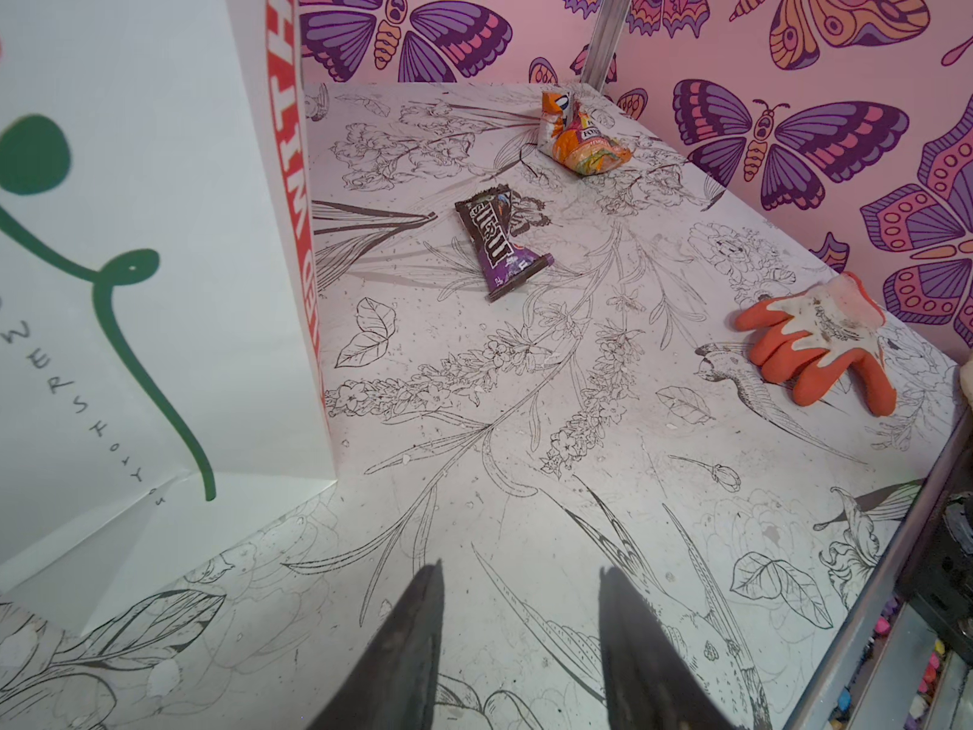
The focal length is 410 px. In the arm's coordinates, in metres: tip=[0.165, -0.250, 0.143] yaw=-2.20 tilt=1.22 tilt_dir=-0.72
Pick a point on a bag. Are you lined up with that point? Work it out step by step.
Bag: at (143, 429)
Spot straight below the gripper: (451, 673)
Gap right in the image ~ -0.124 m
Gap up in the image ~ 0.052 m
Image right, in the arm's axes = (cos(yaw), sin(yaw)) = (cos(-2.20), sin(-2.20)) = (-0.589, -0.808)
Image up, in the arm's axes = (-sin(yaw), cos(yaw)) = (0.808, -0.589)
Move = gap right * image right + gap up * image up = -0.124 * (-0.589, -0.808) + 0.052 * (0.808, -0.589) = (0.115, 0.070) m
New position = tip + move = (0.165, -0.250) + (0.115, 0.070) = (0.280, -0.180) m
Length of the move = sqrt(0.115**2 + 0.070**2) = 0.135 m
Lined up (within 0.02 m)? 0.135 >= 0.02, so no
